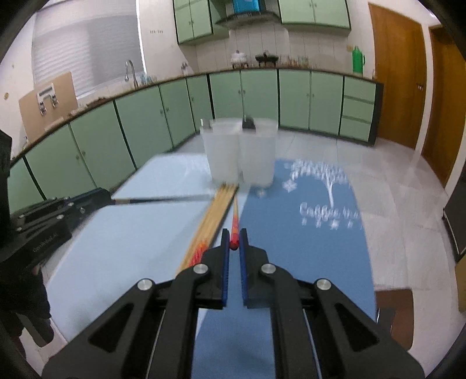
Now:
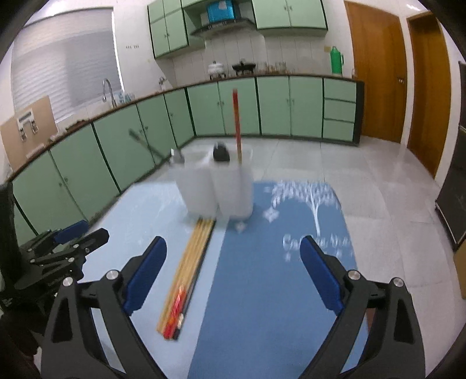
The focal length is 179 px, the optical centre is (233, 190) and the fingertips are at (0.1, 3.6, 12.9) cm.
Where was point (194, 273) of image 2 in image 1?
[216, 229]
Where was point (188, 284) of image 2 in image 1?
[209, 237]
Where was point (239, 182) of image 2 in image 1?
[265, 149]
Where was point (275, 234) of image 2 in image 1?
[293, 202]
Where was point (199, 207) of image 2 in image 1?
[224, 172]
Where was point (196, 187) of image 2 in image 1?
[223, 152]
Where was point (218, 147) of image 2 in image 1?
[246, 120]
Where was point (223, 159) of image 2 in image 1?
[251, 128]
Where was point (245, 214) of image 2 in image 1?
[266, 183]
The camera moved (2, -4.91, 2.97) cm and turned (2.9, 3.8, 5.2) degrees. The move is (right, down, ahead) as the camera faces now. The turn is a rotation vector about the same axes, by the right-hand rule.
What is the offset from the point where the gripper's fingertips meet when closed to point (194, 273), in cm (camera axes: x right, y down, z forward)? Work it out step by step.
In image 1: (216, 229)
Lens distortion: too large to triangulate
Estimated depth: about 25.5 cm
Right of the camera: about -6.0 cm
Down from the camera: about 13.0 cm
Offset = (right, down, depth) - fingertips = (-6.0, 13.0, 25.5) - (0.1, 3.6, 12.9) = (-6.1, 9.4, 12.6) cm
If I closed now, would that point be between the fingertips? no
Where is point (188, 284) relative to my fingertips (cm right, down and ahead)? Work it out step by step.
In image 1: (209, 237)
Lens distortion: too large to triangulate
Estimated depth: about 24.0 cm
Right of the camera: about -6.9 cm
Down from the camera: about 14.3 cm
Offset = (right, down, depth) - fingertips = (-6.9, 14.3, 24.0) - (0.1, 3.6, 12.9) = (-7.0, 10.7, 11.1) cm
If I closed now, would that point be between the fingertips? no
